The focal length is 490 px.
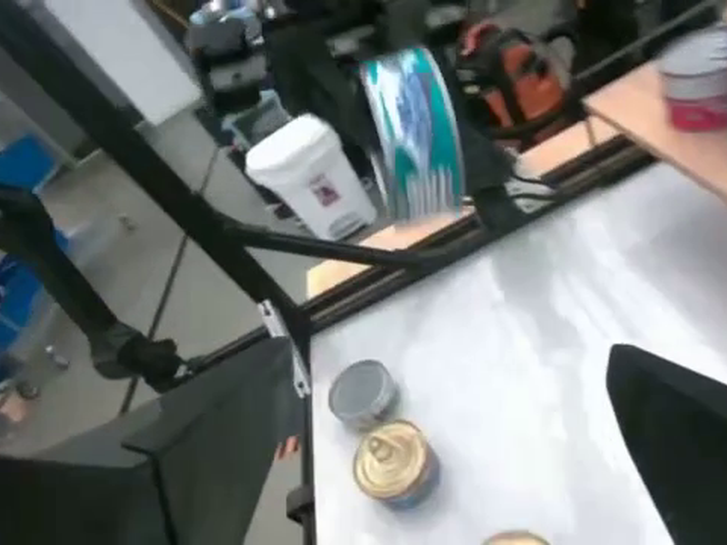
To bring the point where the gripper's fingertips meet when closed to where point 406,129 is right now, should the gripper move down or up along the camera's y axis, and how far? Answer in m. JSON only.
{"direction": "up", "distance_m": 0.085}

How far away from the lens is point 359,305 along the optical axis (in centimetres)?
78.2

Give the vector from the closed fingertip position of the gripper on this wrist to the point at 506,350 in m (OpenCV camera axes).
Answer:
(0.155, 0.076, 0.477)

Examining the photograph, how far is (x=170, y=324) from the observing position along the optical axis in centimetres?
305.4

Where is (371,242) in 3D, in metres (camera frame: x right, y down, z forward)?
(0.018, -0.054, 0.904)

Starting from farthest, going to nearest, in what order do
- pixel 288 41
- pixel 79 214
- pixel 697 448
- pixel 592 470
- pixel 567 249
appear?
pixel 79 214, pixel 567 249, pixel 592 470, pixel 288 41, pixel 697 448

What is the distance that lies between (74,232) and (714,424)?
5238 millimetres

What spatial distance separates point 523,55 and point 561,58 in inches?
11.66

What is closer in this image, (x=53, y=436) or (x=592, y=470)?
(x=592, y=470)

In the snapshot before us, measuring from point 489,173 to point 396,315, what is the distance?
247mm

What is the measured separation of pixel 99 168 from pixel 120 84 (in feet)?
3.064

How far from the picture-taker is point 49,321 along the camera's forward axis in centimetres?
371.5

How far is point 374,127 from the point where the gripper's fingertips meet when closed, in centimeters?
16.5

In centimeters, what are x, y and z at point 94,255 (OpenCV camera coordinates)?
(-241.5, -15.7, 465.1)

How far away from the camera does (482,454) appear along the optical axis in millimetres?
509

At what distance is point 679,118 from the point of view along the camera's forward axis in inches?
18.26

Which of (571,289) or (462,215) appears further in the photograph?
(462,215)

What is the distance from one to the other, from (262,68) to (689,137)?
41.8 centimetres

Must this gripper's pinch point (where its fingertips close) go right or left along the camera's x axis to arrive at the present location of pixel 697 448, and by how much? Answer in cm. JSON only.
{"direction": "right", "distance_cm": 3.3}

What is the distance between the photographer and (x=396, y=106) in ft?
0.734

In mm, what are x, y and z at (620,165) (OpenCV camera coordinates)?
(375, -156, 682)

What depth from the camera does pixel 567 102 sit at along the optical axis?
83.03 inches

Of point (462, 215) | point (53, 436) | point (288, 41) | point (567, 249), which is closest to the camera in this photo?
point (288, 41)

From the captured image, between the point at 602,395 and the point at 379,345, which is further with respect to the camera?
the point at 379,345

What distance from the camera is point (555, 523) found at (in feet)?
1.399

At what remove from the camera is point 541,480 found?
45.8 centimetres

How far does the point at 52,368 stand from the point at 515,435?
12.338ft
